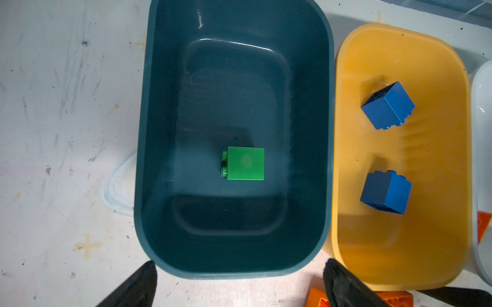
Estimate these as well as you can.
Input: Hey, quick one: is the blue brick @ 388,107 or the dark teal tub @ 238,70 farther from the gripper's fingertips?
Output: The blue brick
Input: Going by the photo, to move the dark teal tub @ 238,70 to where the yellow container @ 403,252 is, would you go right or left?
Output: Right
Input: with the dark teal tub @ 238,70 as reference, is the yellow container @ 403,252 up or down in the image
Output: Down
